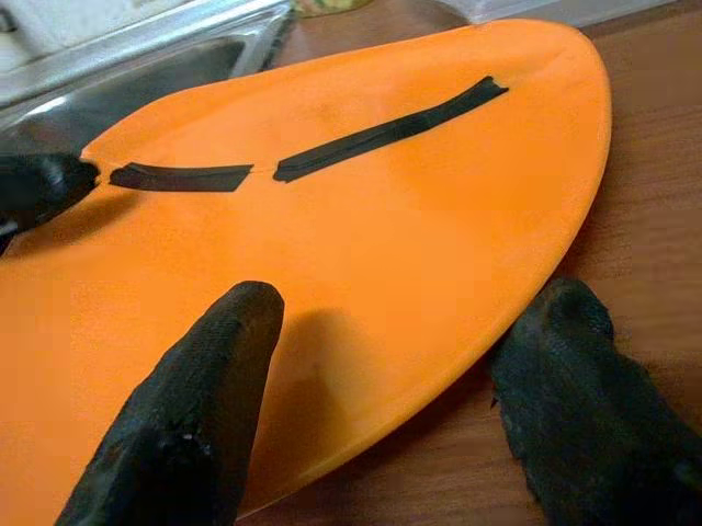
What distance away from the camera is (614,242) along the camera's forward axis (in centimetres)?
11.2

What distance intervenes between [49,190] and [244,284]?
0.479 ft

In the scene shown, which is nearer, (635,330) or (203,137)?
(635,330)

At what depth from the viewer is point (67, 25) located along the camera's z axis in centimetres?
57.1

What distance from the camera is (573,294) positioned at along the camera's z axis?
0.09 meters

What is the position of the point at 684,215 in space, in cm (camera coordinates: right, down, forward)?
(8.5, -1.1, 11.2)

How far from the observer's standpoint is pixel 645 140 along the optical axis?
135 mm

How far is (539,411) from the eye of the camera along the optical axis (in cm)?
7.6

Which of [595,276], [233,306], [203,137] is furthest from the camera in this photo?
[203,137]

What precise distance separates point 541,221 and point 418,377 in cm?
5.1

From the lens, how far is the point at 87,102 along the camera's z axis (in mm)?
502

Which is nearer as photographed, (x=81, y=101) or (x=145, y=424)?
(x=145, y=424)

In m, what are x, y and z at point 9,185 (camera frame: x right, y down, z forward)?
(-0.142, -0.031, 0.182)

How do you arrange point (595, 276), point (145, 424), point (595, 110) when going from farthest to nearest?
point (595, 110)
point (595, 276)
point (145, 424)

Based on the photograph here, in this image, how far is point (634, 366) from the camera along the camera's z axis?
6.8 centimetres

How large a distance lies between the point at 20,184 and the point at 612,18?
0.27 m

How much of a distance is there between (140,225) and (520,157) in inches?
6.02

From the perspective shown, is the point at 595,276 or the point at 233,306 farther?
the point at 595,276

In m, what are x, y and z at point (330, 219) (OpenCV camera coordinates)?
(-0.007, -0.013, 0.144)

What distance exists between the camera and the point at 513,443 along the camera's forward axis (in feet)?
0.27

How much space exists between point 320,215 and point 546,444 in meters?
0.10

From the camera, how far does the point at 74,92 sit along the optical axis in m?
0.52

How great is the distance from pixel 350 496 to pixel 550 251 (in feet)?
0.23
